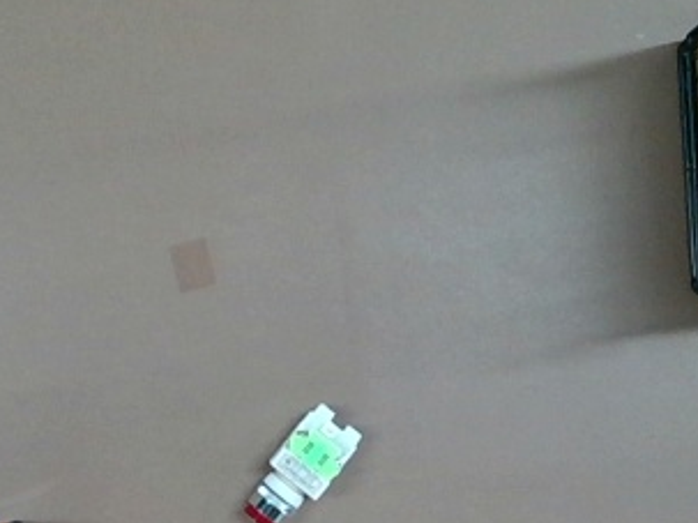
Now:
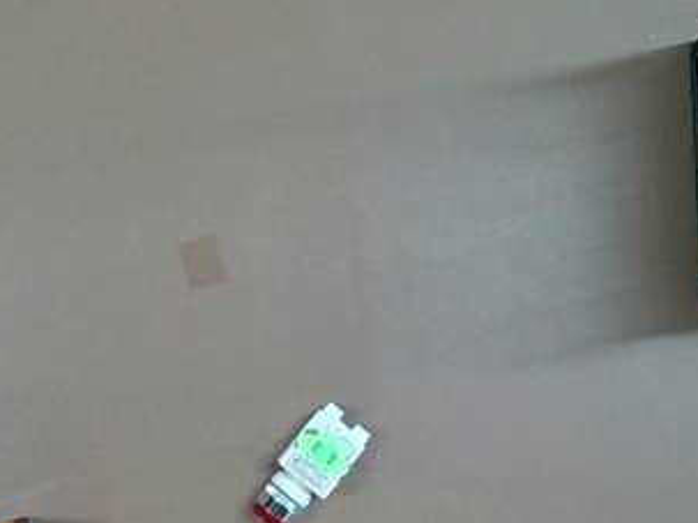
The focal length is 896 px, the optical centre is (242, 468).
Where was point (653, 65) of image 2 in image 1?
[640, 65]
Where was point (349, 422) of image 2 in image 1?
[340, 423]
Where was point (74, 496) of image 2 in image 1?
[68, 499]
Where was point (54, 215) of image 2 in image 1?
[45, 219]
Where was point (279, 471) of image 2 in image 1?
[271, 472]
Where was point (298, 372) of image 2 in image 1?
[289, 373]
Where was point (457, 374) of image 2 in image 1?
[448, 374]
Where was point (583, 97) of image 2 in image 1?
[571, 98]
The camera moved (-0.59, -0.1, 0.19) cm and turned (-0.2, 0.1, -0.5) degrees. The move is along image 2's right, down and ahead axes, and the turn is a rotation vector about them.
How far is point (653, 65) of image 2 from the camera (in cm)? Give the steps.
Same point in image 1: (640, 65)
Lens distortion: small
Corrected for the turn = (640, 65) rotated by (0.2, -0.1, 0.5) degrees = (642, 65)
Shift in x = 642 - 653 = -11 px
Pixels from centre = 642 - 242 = 400 px
Depth = (focal length * move right - pixels from centre * move ahead) / shift = (896 * (-0.59) - 400 * 0.19) / (-11) = (-528.64 - 76) / (-11) = -604.64 / (-11) = 55.0 cm
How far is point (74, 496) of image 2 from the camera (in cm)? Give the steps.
Same point in image 1: (68, 499)
Lens distortion: small
Corrected for the turn = (68, 499) rotated by (0.2, -0.1, 0.5) degrees = (66, 494)
Shift in x = 66 - 74 = -8 px, too small to triangulate
Estimated depth ~ 57.0 cm
